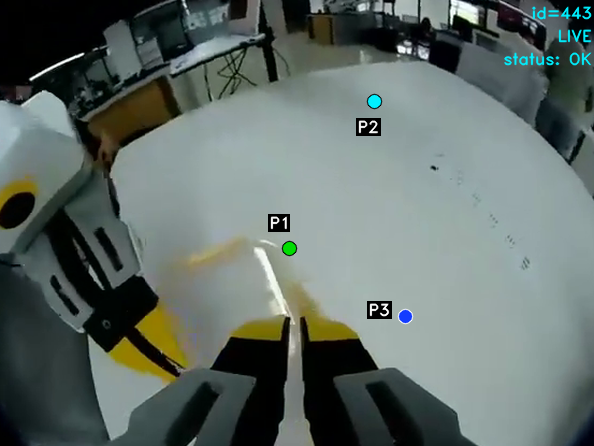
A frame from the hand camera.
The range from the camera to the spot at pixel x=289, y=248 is 10 inches.
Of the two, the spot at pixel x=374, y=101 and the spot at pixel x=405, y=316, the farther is the spot at pixel x=374, y=101.
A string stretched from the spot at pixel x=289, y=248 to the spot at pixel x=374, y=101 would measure 16 inches.
